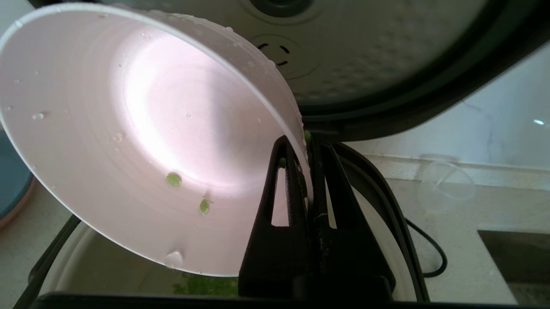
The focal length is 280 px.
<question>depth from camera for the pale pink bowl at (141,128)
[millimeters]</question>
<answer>154 millimeters</answer>
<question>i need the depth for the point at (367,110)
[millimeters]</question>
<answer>214 millimeters</answer>
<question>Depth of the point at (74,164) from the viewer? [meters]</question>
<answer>0.130 meters</answer>
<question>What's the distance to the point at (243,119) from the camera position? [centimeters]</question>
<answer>14.8 centimeters</answer>
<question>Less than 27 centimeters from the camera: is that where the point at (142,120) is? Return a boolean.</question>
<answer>true</answer>
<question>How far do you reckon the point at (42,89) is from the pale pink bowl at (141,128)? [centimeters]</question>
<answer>4.8 centimeters</answer>
